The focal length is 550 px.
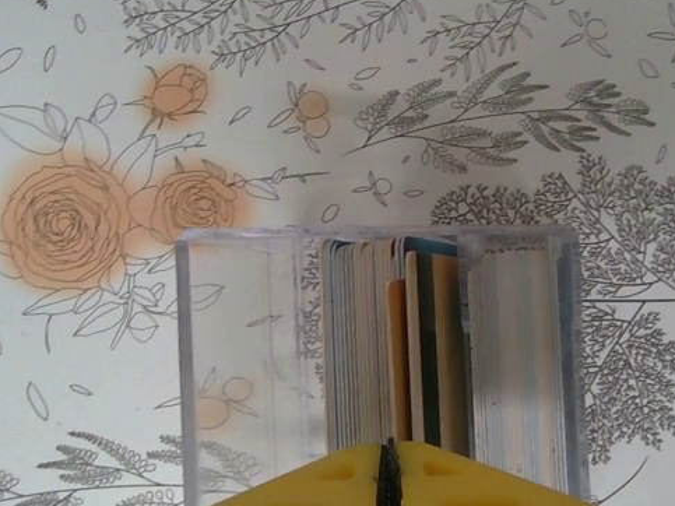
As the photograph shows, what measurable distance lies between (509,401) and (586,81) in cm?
12.6

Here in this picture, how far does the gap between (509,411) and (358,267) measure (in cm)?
5.1

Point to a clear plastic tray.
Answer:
[232, 357]

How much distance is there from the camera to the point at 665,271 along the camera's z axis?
187 millimetres

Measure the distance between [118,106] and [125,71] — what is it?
0.040 ft

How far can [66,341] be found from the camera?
183 millimetres

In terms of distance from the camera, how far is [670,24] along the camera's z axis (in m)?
0.192

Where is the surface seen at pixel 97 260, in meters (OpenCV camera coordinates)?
(-0.078, 0.003, 0.184)

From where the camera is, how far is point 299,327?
18.4cm

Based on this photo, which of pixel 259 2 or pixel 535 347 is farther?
pixel 259 2

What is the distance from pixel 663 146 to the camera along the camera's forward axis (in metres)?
0.190

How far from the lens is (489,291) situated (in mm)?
131

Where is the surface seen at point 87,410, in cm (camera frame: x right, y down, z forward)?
(-8.0, 5.1, 18.2)

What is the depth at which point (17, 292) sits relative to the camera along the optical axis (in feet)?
0.602

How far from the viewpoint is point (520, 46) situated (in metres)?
0.191

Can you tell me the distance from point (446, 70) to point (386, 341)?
0.113 m

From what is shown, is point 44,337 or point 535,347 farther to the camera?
point 44,337
